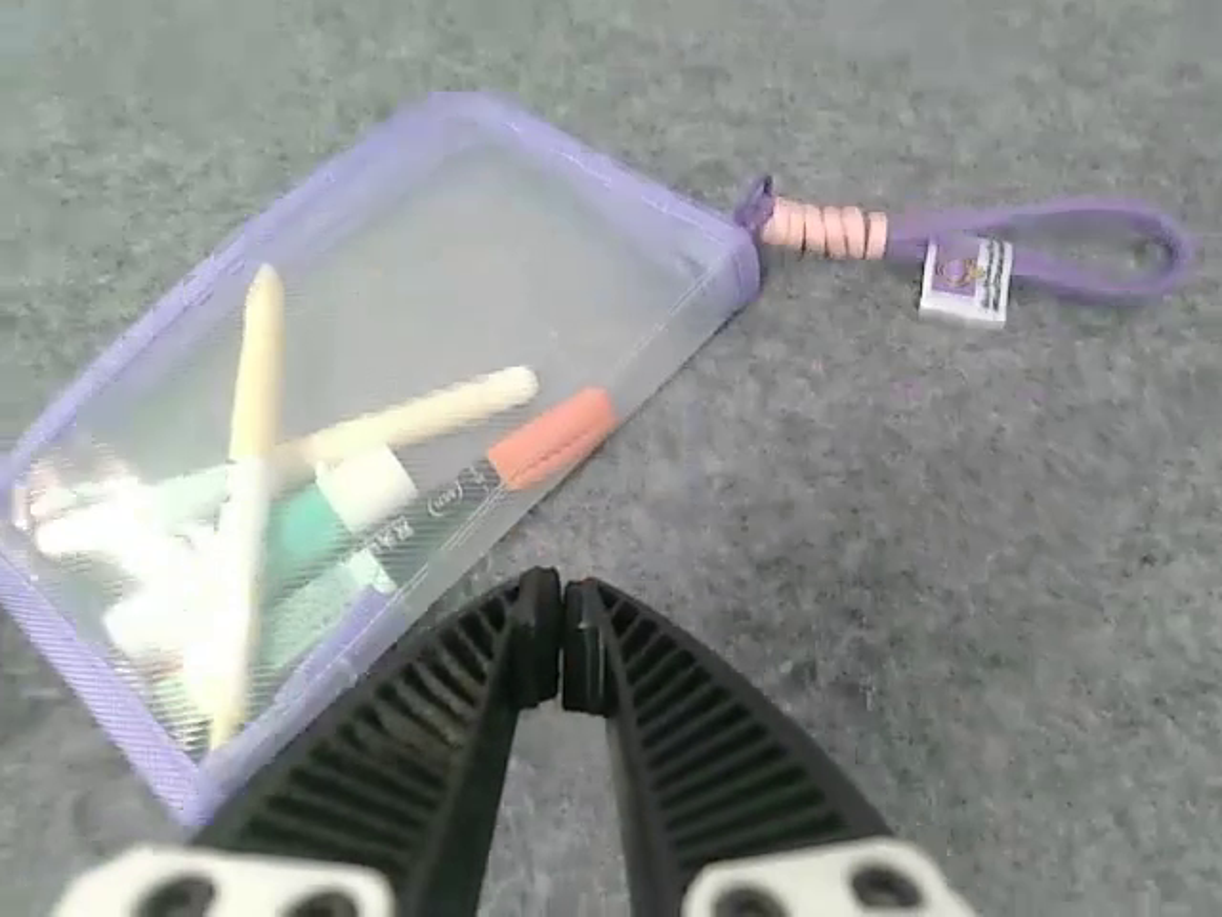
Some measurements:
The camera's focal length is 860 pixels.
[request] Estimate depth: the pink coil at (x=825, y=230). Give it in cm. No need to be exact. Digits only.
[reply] 30
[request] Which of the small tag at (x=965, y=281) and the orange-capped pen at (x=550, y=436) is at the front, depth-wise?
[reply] orange-capped pen
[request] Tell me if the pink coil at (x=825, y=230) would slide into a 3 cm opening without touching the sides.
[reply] Yes
